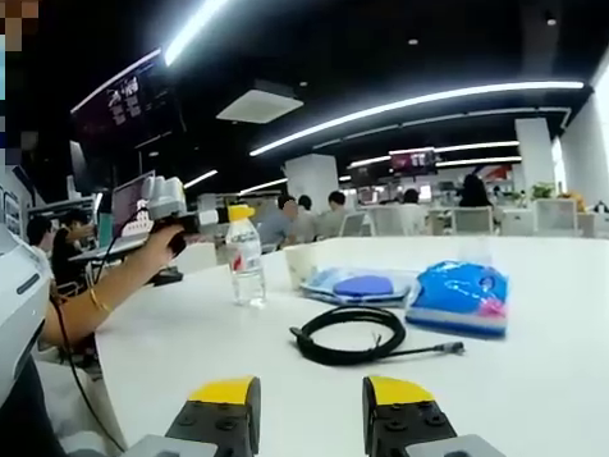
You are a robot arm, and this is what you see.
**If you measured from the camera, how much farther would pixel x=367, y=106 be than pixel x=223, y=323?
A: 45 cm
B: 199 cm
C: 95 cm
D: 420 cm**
D

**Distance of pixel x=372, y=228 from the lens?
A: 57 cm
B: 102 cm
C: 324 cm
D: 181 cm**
C

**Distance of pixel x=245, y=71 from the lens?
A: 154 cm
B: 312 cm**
B

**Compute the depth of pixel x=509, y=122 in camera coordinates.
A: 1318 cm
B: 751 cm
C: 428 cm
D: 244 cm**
C

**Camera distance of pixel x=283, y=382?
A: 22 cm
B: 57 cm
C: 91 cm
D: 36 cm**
A

